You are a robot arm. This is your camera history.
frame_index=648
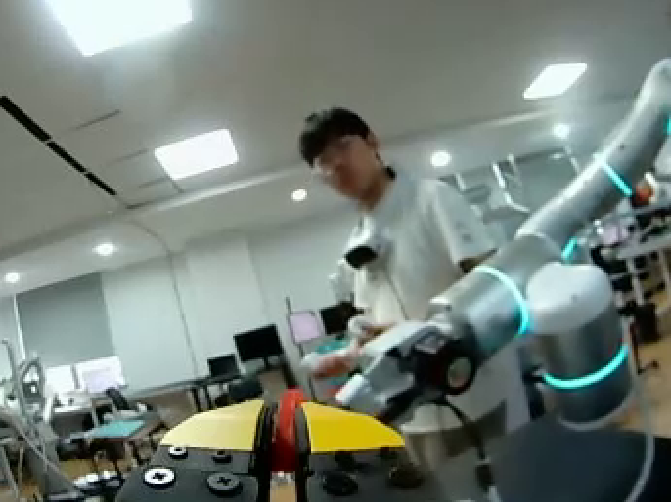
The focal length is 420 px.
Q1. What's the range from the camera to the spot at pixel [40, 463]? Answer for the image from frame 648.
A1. 1.89m

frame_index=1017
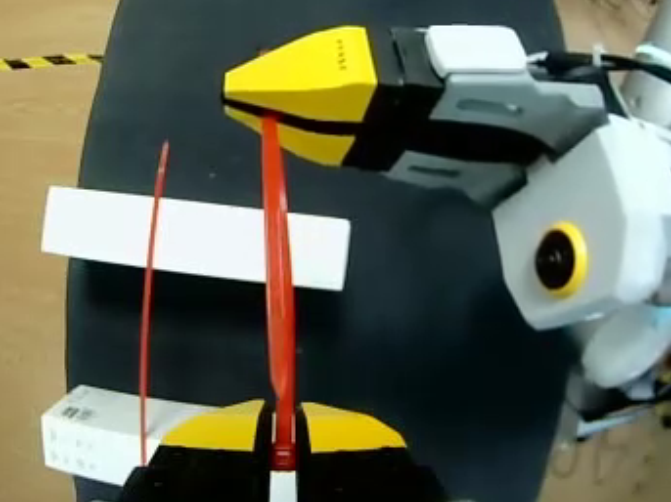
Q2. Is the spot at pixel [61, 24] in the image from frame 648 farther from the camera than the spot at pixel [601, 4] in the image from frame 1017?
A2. no

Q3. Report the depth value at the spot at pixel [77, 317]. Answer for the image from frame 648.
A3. 4.72m

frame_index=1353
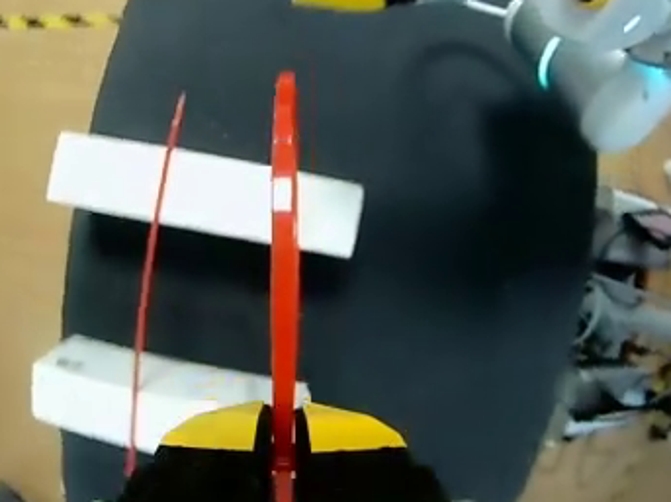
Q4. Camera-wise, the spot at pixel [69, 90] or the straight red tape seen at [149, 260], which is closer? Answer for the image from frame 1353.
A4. the straight red tape seen at [149, 260]

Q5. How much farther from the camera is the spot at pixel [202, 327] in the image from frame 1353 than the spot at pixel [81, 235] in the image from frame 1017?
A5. 0.13m

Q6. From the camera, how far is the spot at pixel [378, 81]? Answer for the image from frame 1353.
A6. 0.47m

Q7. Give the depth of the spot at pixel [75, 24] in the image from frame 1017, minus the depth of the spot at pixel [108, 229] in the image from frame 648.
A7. -2.60m

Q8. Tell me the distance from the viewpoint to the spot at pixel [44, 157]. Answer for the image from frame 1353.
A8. 1.06m

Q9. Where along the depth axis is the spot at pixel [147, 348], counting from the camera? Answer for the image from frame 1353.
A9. 0.43m

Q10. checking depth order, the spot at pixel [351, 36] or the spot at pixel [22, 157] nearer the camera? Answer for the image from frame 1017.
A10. the spot at pixel [351, 36]

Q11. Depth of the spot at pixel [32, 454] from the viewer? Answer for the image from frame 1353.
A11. 1.08m

